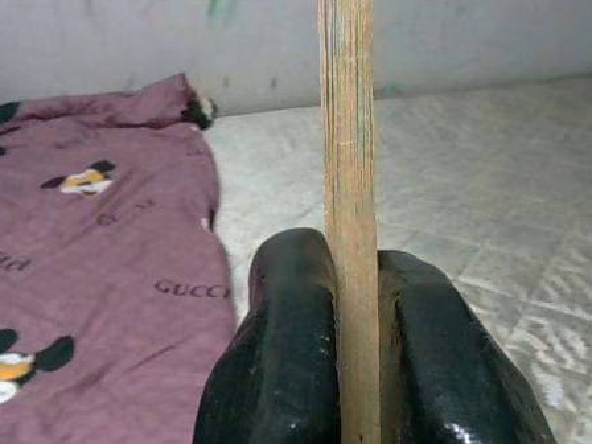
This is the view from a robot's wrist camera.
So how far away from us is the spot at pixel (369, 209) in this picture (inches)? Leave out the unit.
3.6
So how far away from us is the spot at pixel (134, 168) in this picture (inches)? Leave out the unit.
40.7
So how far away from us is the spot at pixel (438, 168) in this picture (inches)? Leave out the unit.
40.6
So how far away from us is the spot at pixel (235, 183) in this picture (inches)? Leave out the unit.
40.6
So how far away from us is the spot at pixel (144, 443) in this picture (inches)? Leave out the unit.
19.9
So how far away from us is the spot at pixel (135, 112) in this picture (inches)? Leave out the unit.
47.0
